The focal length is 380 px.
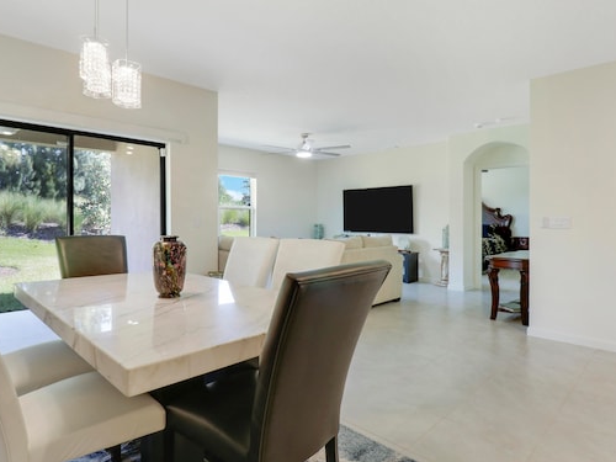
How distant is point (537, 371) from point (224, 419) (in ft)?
8.80

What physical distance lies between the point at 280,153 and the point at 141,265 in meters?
4.32

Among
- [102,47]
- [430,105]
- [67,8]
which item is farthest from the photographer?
[430,105]

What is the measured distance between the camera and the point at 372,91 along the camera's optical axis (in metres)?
4.10

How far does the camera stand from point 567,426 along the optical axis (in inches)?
84.9

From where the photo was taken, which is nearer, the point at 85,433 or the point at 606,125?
the point at 85,433

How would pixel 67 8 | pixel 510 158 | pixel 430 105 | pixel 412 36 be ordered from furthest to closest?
pixel 510 158 > pixel 430 105 > pixel 412 36 > pixel 67 8

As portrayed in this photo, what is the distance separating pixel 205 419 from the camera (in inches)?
45.7

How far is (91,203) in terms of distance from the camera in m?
3.42

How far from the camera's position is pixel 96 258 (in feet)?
8.56

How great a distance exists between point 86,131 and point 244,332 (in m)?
2.95

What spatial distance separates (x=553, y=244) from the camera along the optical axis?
12.3ft

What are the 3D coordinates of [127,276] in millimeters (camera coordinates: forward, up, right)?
(2373, -297, -1178)

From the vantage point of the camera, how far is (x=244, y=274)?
2489 millimetres

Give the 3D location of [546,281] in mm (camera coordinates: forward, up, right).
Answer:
(3783, -481, 2240)

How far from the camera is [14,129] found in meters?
2.90

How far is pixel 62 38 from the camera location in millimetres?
2759

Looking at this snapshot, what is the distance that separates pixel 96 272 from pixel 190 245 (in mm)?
1315

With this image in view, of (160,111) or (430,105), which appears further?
(430,105)

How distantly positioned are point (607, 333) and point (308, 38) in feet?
11.6

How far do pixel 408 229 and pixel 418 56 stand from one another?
14.2ft

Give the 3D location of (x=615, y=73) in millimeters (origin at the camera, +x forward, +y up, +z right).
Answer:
(3431, 1330, 2577)

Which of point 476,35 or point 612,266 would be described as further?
point 612,266
